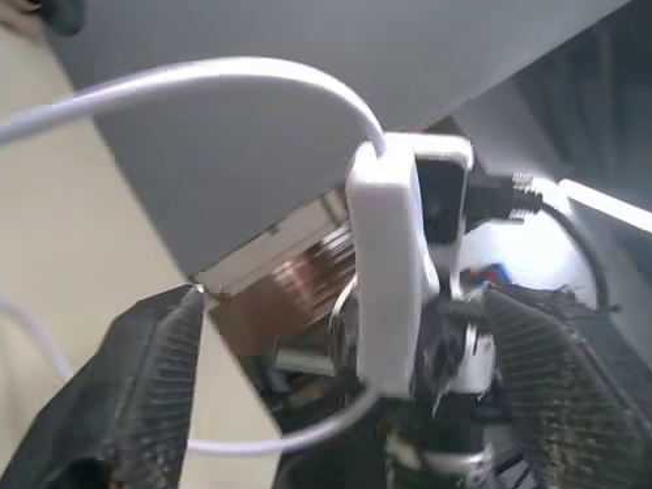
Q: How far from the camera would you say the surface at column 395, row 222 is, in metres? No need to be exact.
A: 0.11 m
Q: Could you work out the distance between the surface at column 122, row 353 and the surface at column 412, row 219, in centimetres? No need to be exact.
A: 6 cm
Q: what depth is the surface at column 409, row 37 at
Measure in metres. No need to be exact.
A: 0.87 m
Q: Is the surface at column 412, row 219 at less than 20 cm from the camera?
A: Yes
